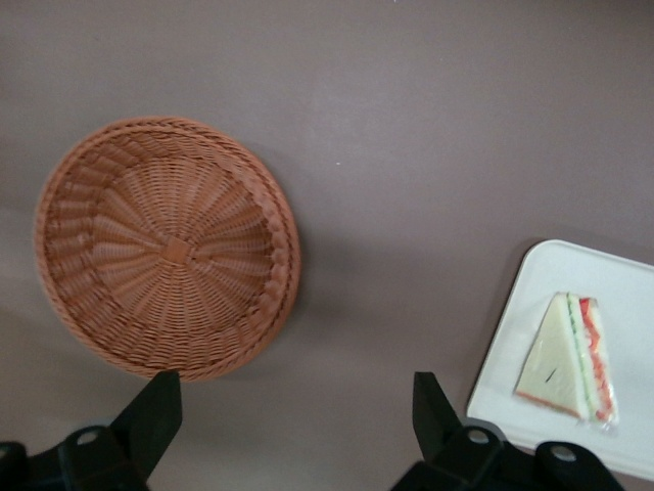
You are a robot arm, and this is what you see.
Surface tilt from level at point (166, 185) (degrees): 2
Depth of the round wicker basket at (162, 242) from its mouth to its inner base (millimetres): 45
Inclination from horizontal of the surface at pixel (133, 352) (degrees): 55
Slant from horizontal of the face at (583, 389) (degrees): 47
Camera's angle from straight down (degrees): 10
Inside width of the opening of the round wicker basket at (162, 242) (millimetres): 276
